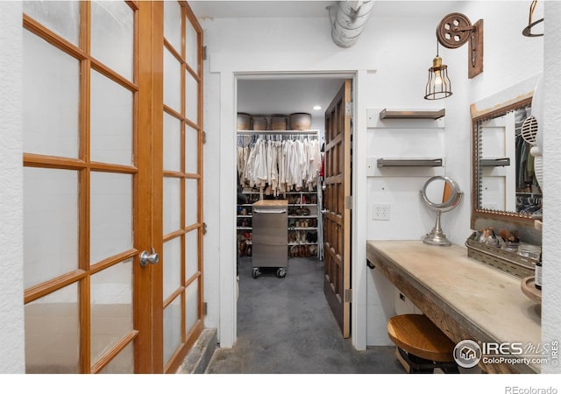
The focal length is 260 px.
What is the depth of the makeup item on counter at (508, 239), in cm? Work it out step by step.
Endpoints: (509, 230), (509, 251)
Real span ~ 10.4 cm
Span in the image = 251 - 230 = 21 px
Depth = focal length * real span / span in the image = 260 * 10.4 / 21 = 128.8 cm
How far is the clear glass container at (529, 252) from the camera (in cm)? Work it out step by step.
Endpoints: (517, 248), (540, 253)
Real span ~ 10.4 cm
Span in the image = sqrt((540 - 517)**2 + (253 - 248)**2) = 24 px
Depth = focal length * real span / span in the image = 260 * 10.4 / 24 = 112.7 cm
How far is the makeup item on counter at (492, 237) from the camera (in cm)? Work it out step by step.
Endpoints: (492, 227), (492, 245)
Real span ~ 9.2 cm
Span in the image = 245 - 227 = 18 px
Depth = focal length * real span / span in the image = 260 * 9.2 / 18 = 132.9 cm
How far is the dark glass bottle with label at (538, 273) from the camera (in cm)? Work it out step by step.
Endpoints: (540, 252), (539, 290)
Real span ~ 11.6 cm
Span in the image = sqrt((540 - 539)**2 + (290 - 252)**2) = 38 px
Depth = focal length * real span / span in the image = 260 * 11.6 / 38 = 79.4 cm
